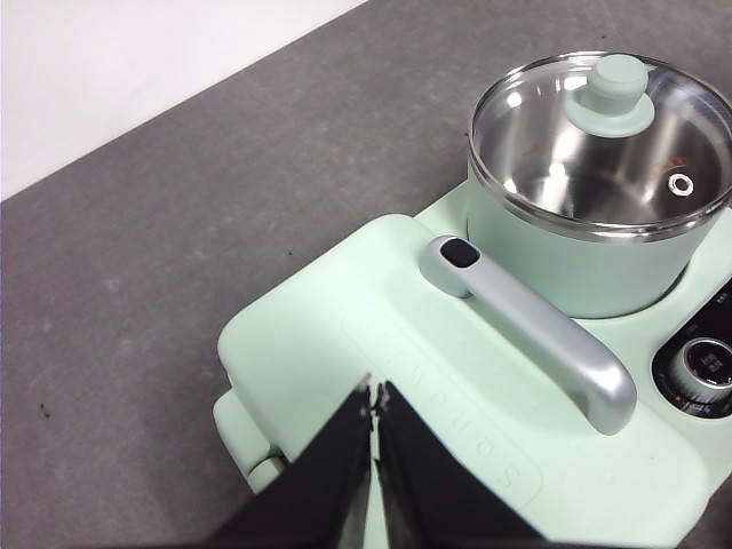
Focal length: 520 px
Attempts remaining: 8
Out of pixel column 658, row 166 and pixel column 589, row 440, which one is the farther away? Pixel column 658, row 166.
Are the camera and the flat rectangular mint-green griddle cover at column 343, row 378 more than 40 centimetres apart? (Y/N) N.
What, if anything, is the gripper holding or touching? The gripper does not appear to be holding anything.
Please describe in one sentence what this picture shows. A mint-green cooking appliance with a silver-handled cover, a pot with a glass lid and a control knob rests on a dark grey surface, with a dark gripper visible at the bottom edge.
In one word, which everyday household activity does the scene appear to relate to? Cooking
Who is nearer to the camera, pixel column 406, row 284 or pixel column 74, row 45? Pixel column 406, row 284.
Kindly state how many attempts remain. 8 attempts
More than 40 centimetres between the camera and pixel column 136, row 156? (Y/N) Y.
